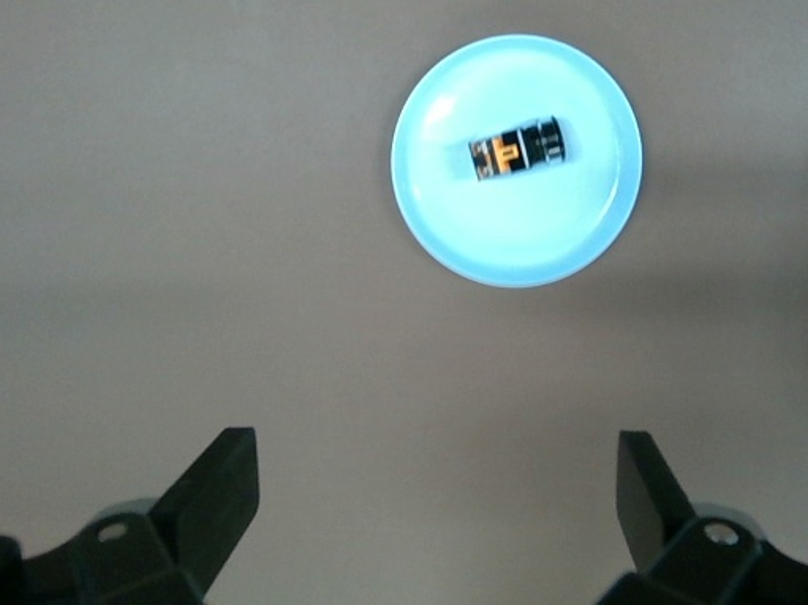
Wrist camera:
* **fingertips to the light blue plate at x=519, y=229:** 13 in
